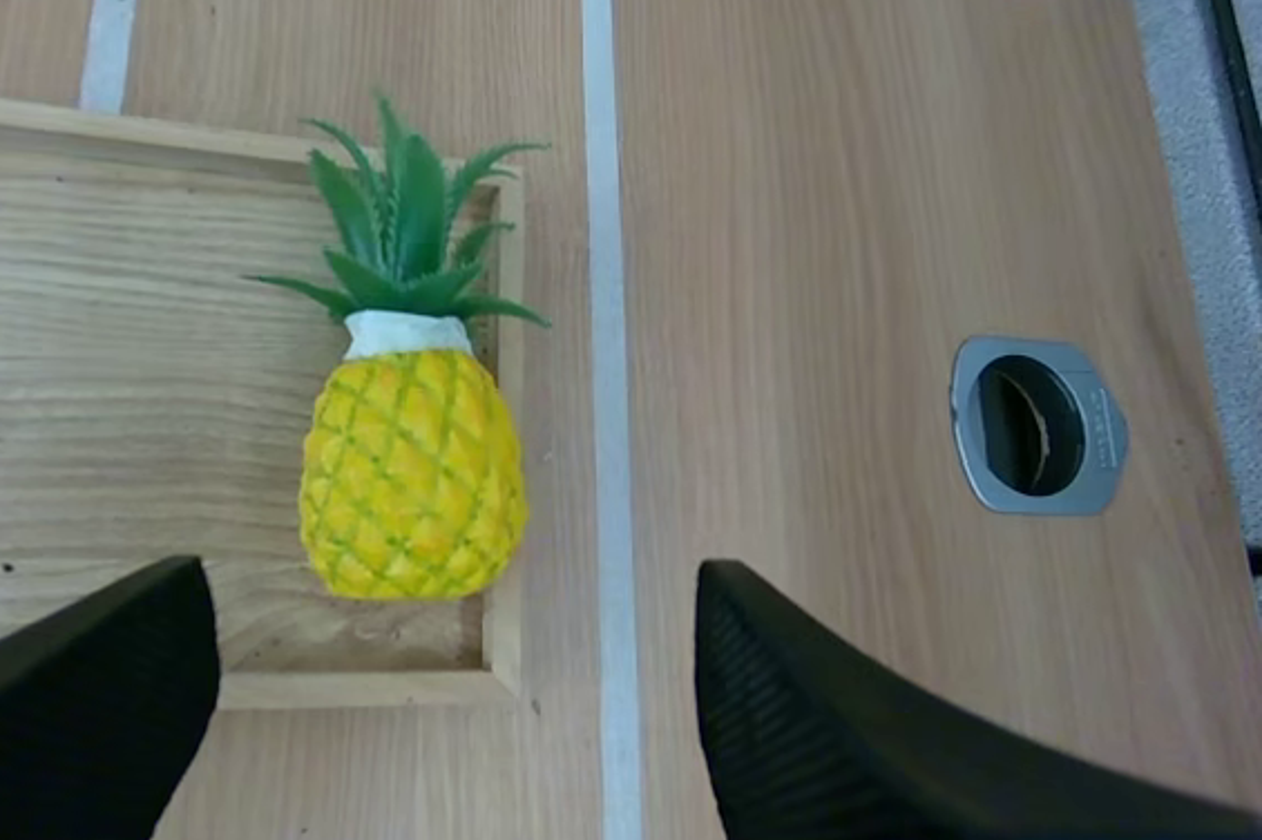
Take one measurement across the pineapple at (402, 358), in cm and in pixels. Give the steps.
Physical size ≈ 12.3 cm
Edges: (393, 112), (412, 596)
Size in the image = √((412 − 393)² + (596 − 112)²) = 484 px
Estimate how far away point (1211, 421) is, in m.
0.363
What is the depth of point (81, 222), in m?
0.249
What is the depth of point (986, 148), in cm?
36.3
